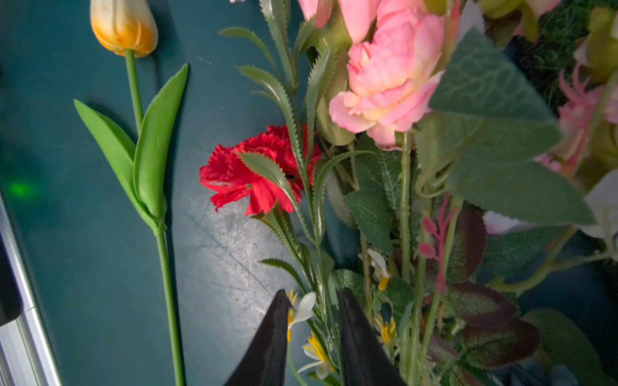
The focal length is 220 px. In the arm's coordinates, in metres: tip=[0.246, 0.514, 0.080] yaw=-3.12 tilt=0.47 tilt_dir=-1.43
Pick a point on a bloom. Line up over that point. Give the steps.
Bloom: pixel (123, 24)
Going straight down, the gripper lands at: (312, 274)
Offset right in the image ≈ -0.120 m
Offset up in the image ≈ 0.143 m
Image right, in the arm's axes = (cos(yaw), sin(yaw)) = (cos(-3.12), sin(-3.12)) = (-1.000, -0.022)
Image up, in the arm's axes = (-sin(yaw), cos(yaw)) = (0.022, -1.000)
Move = offset right · image right + offset up · image up = -0.120 · (-1.000, -0.022) + 0.143 · (0.022, -1.000) = (0.123, -0.140) m
Goal = tip + move = (0.246, 0.514) + (0.123, -0.140) = (0.369, 0.374) m
Length of the move = √(0.123² + (-0.140)²) = 0.186 m
Lined up to begin with (within 0.02 m)? 0.186 ≥ 0.02, so no
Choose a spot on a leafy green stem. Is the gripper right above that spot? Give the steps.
Leafy green stem: pixel (129, 58)
Going straight down, the gripper lands at: (312, 274)
Offset right in the image ≈ -0.124 m
Offset up in the image ≈ 0.128 m
Image right, in the arm's axes = (cos(yaw), sin(yaw)) = (cos(-3.12), sin(-3.12)) = (-1.000, -0.022)
Image up, in the arm's axes = (-sin(yaw), cos(yaw)) = (0.022, -1.000)
Move = offset right · image right + offset up · image up = -0.124 · (-1.000, -0.022) + 0.128 · (0.022, -1.000) = (0.127, -0.125) m
Goal = tip + move = (0.246, 0.514) + (0.127, -0.125) = (0.373, 0.389) m
Length of the move = √(0.127² + (-0.125)²) = 0.178 m
Lined up (within 0.02 m)? 0.178 ≥ 0.02, so no
